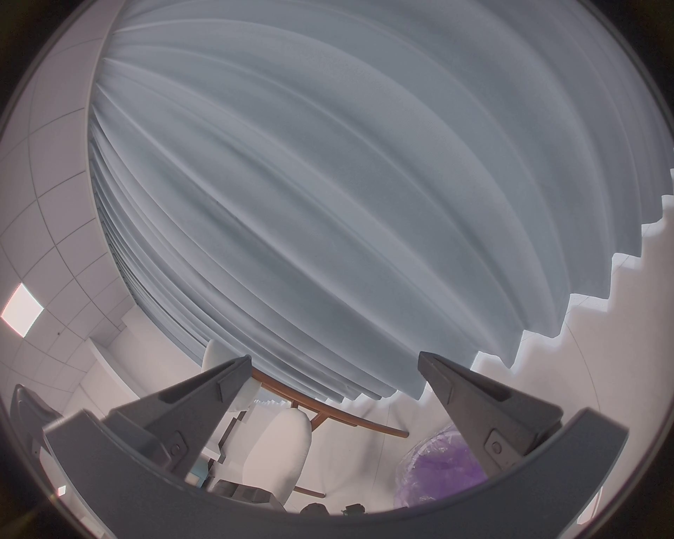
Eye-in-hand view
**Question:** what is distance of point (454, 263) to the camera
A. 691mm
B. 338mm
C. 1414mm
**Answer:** B

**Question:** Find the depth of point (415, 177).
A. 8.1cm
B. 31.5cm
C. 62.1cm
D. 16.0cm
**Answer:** B

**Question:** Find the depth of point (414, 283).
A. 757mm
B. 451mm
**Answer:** B

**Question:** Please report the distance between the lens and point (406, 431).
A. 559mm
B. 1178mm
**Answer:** A

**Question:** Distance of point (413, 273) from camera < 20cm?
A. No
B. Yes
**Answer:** A

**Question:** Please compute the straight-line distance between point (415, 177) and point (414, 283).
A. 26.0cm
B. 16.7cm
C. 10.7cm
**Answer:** A

